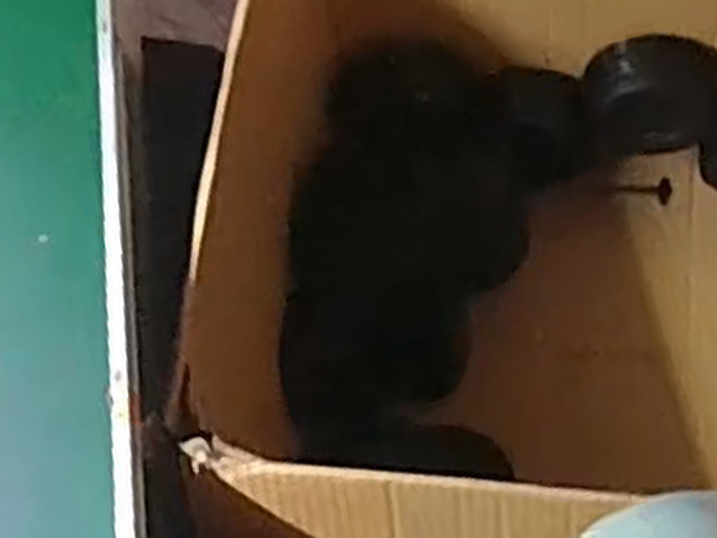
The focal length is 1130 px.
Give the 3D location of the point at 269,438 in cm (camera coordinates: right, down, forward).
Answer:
(-6.5, 12.9, 88.5)

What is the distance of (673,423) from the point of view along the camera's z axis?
95.6 cm

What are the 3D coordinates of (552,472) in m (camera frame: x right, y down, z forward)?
(0.160, 0.165, 0.917)

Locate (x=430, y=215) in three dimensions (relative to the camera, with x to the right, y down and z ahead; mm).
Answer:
(64, -47, 967)

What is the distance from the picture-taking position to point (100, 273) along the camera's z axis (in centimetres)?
66.8

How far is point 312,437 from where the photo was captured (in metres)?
0.924

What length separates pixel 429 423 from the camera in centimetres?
93.2

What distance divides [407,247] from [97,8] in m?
0.330

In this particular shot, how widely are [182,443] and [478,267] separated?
399 mm

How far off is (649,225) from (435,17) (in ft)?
0.898

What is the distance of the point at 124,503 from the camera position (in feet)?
1.991

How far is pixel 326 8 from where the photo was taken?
901mm

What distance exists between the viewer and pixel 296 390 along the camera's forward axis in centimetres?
92.9

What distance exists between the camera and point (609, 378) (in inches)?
38.11

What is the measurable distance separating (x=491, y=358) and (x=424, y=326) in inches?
2.46

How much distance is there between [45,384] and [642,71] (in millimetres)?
594

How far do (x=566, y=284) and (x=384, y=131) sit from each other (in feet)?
0.696

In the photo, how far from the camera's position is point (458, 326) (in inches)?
37.51
